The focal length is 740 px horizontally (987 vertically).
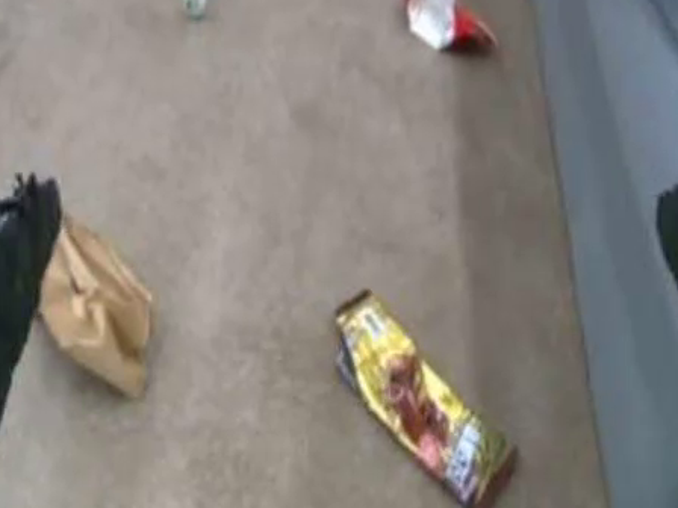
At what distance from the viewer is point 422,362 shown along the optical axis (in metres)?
0.758

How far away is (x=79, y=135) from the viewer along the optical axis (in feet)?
3.006

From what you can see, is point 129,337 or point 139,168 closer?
point 129,337

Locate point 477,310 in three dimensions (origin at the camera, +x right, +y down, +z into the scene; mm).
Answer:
(154, 47, 835)

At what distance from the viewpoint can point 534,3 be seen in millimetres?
1228

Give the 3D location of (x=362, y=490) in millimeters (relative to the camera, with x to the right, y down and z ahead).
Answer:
(21, 161, 677)

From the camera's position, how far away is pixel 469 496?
2.229 feet

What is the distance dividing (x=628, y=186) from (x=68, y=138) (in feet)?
2.127

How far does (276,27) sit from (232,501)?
646mm

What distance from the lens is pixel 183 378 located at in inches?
28.33

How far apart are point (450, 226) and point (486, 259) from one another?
56mm

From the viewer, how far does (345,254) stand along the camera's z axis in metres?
0.857

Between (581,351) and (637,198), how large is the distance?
0.215 metres

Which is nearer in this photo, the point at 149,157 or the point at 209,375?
the point at 209,375

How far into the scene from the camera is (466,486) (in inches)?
26.94

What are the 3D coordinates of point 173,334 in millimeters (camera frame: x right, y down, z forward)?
(-170, 62, 751)

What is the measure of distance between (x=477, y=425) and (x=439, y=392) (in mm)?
43

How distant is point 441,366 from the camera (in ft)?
2.547

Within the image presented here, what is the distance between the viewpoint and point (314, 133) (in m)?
0.987

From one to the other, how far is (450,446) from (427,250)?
0.225 m

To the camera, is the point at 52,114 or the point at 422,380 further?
the point at 52,114
